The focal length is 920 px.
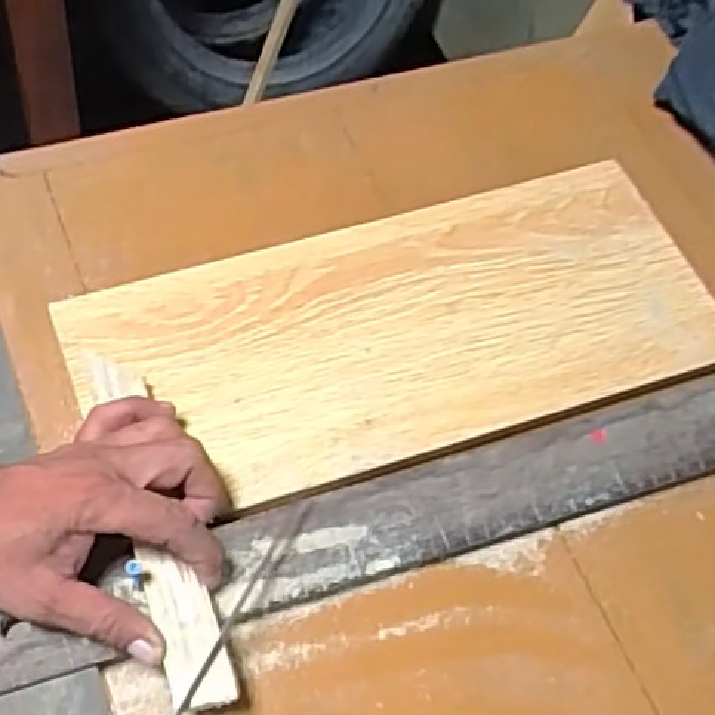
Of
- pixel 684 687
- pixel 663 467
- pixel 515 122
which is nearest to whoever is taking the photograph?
pixel 684 687

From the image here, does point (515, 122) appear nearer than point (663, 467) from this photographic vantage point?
No

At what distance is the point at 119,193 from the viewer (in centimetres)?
58.7

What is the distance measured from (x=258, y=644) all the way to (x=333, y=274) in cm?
22.7

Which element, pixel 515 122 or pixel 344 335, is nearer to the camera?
pixel 344 335

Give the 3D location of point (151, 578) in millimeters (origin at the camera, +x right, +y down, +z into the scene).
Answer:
(-99, 106, 420)

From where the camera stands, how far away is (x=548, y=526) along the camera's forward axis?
0.499 m

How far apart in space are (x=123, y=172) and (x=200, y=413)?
19.5cm

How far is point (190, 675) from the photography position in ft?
1.300

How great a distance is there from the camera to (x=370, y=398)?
1.684 feet

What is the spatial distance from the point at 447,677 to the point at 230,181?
0.337m

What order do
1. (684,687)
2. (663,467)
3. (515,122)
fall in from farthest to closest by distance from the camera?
1. (515,122)
2. (663,467)
3. (684,687)

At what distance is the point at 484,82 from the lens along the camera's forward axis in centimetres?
67.4

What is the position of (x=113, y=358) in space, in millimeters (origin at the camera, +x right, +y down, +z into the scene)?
(-137, 2, 503)

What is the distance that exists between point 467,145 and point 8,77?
1162mm

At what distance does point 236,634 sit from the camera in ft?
1.440

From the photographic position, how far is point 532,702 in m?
0.442

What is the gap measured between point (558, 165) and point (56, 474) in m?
0.393

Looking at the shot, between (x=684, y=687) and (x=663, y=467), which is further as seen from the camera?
(x=663, y=467)

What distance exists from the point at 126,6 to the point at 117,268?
1017 millimetres

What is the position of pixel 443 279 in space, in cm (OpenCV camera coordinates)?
(4.8, -4.4, 56.9)

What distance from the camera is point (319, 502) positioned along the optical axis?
47.1 cm

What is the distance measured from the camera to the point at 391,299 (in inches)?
21.84
